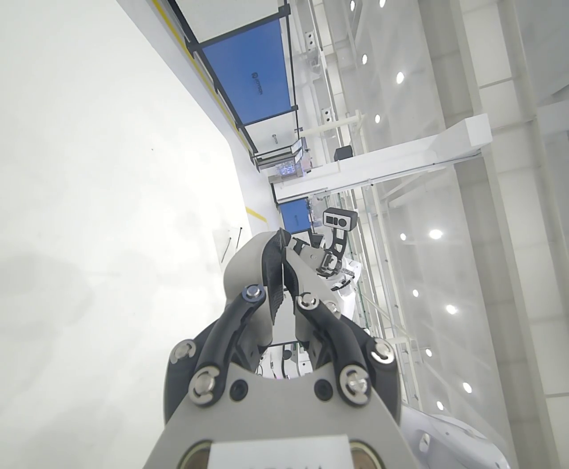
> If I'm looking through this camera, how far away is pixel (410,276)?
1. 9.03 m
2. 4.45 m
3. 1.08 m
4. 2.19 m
2. 4.45 m
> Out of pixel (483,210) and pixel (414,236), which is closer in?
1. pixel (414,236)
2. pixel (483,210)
2. pixel (483,210)
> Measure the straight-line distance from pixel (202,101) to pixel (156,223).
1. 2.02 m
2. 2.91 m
1. 2.02 m
